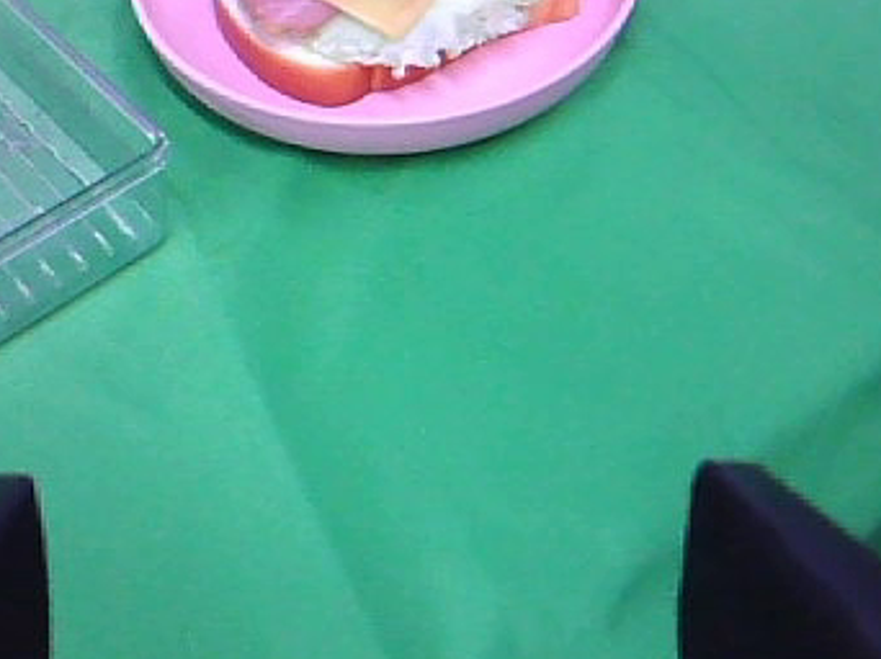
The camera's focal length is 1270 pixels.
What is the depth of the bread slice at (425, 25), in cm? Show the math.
True span ≈ 14.2 cm
Endpoints: (228, 43), (575, 12)
Span in the image = √((575 − 228)² + (43 − 12)²) = 348 px
Depth = focal length × true span ÷ span in the image = 1270 × 14.2 ÷ 348 = 51.8 cm
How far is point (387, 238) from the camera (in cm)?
46.3
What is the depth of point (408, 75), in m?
0.499
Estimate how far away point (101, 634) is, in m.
0.370
